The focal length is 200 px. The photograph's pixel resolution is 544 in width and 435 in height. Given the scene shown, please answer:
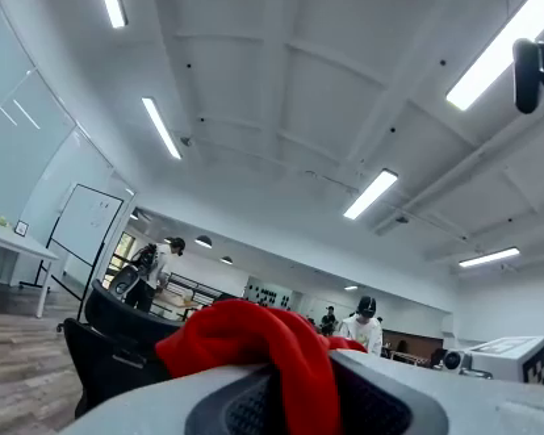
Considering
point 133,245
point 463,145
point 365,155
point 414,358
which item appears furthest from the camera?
point 133,245

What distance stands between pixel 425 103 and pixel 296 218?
10.833ft

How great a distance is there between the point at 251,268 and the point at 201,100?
15.626 ft

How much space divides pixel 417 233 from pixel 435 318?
302.5 cm

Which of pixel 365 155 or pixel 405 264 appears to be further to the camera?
pixel 405 264

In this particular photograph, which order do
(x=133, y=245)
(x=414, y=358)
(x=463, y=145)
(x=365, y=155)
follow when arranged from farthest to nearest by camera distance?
(x=133, y=245)
(x=414, y=358)
(x=365, y=155)
(x=463, y=145)

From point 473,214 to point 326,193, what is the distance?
3111 millimetres

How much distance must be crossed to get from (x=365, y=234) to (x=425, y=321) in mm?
3615

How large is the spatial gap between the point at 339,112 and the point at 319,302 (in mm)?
5335

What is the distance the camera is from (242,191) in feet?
15.574

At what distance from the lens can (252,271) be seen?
630.1 cm

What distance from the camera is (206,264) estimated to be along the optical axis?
6.925 meters

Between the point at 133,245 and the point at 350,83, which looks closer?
the point at 350,83

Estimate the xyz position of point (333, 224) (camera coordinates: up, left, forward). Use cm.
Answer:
(-13.0, -142.8, 453.0)

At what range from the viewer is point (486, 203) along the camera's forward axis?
2.239m

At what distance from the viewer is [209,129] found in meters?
4.084

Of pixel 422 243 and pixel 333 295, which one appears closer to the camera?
pixel 422 243

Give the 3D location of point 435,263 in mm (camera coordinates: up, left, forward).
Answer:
(-1113, -4428, 4163)

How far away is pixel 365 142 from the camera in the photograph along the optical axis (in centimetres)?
282.7

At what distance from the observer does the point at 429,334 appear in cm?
407.0

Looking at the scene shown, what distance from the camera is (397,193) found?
3.354 meters

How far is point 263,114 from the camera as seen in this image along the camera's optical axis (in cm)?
329.3

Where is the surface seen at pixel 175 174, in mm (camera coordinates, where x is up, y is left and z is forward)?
(1108, 2386, 4893)
